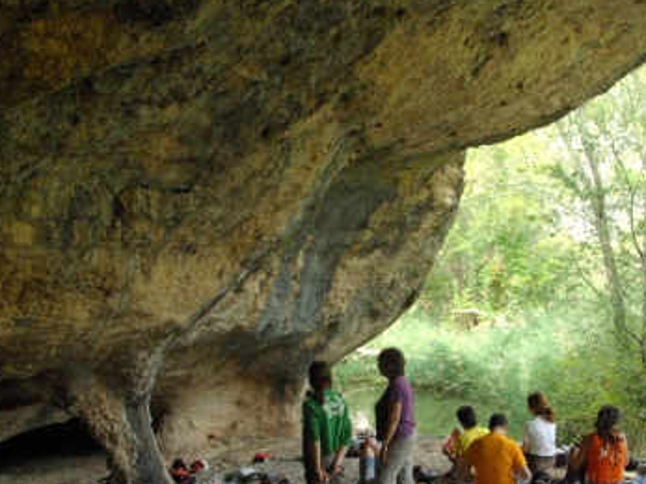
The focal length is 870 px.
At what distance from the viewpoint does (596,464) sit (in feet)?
26.1

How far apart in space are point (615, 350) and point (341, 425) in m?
10.4

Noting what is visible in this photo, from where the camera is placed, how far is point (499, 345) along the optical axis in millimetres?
20901

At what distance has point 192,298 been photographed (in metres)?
7.46

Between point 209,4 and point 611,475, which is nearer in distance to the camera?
point 209,4

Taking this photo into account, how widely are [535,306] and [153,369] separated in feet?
59.2

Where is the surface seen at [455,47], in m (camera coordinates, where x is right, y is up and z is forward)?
(0.98, 1.43, 6.52)

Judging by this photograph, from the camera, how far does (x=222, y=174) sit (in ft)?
21.1

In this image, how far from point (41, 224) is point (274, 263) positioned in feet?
14.9

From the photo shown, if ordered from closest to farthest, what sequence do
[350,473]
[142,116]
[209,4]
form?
1. [209,4]
2. [142,116]
3. [350,473]

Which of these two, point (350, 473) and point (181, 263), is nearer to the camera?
point (181, 263)

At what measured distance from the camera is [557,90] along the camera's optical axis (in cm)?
786

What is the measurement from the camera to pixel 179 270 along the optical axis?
7188mm

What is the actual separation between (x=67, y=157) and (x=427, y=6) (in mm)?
2415

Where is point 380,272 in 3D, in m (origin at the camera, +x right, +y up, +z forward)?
(0.81, -0.44, 12.05)

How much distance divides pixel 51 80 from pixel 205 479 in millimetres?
6426

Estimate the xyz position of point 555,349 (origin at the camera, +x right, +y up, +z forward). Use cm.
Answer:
(500, -230, 1829)

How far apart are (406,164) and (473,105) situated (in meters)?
1.94

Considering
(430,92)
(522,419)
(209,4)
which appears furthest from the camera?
(522,419)

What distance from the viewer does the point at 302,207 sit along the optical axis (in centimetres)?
779

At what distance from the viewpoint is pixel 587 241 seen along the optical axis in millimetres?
15843

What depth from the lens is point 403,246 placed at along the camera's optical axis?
11.8 meters

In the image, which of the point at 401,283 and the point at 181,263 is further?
the point at 401,283
